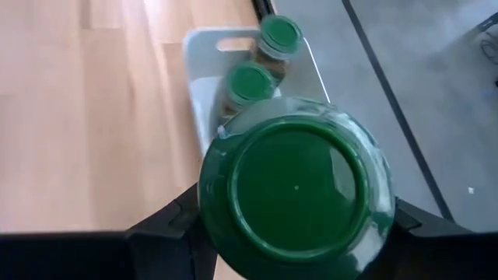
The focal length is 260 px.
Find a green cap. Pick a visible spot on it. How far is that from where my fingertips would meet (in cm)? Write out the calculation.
Where the fingertips would meet: pixel (273, 182), depth ≈ 10.9 cm
Green cap: pixel (281, 31), depth ≈ 24.8 cm
Ahead = object depth - fingertip depth = 24.8 - 10.9 = 13.9 cm
Right of the fingertips ≈ 2.1 cm
Down from the fingertips ≈ -12.4 cm
Distance = sqrt(ahead^2 + right^2 + down^2) = sqrt(13.9^2 + 2.1^2 + (-12.4)^2) = 18.7 cm
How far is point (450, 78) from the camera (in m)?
1.897
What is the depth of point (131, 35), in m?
0.327
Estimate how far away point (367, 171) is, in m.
0.065
